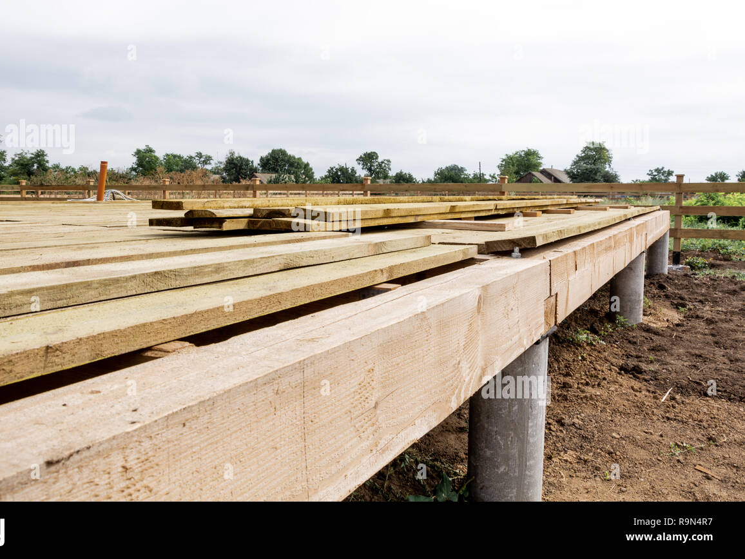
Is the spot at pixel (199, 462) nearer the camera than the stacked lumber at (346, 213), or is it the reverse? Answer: the spot at pixel (199, 462)
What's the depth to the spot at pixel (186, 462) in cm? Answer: approximately 315 cm
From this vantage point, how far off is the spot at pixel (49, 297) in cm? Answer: approximately 343 cm
